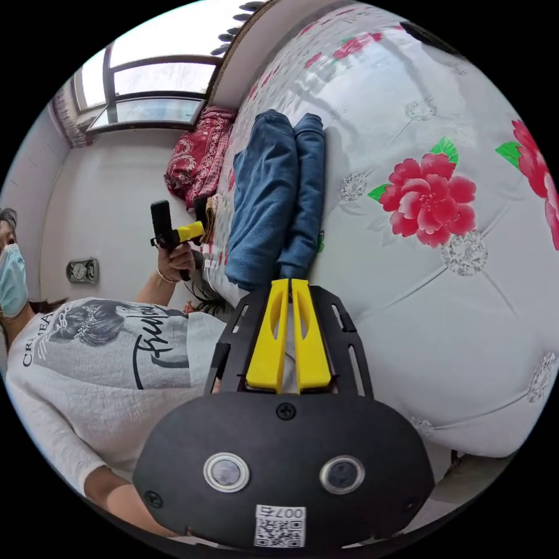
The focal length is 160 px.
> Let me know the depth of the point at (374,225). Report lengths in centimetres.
Around 14.0 centimetres.
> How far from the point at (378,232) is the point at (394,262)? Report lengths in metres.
The distance is about 0.035 metres.
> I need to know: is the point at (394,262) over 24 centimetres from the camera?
No.
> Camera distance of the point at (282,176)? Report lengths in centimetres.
Estimated at 18.3 centimetres.
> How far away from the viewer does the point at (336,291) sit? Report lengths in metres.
It's roughly 0.178 metres from the lens.
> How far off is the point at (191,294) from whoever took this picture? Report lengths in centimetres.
About 165.8 centimetres from the camera.
